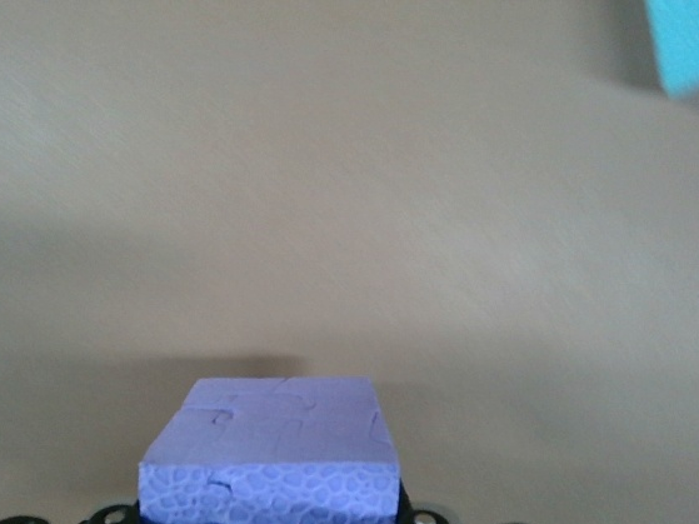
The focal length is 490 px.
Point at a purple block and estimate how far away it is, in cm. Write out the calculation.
Position in the image: (271, 478)
Opposite edges: (139, 488), (398, 488)
Size in pixels = 398 - 139 = 259 px
Actual size: about 5.7 cm
Depth = focal length * actual size / size in pixels = 490 * 5.7 / 259 = 10.8 cm
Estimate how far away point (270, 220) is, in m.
0.204
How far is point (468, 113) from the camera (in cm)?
20.7
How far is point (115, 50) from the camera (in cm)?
19.1
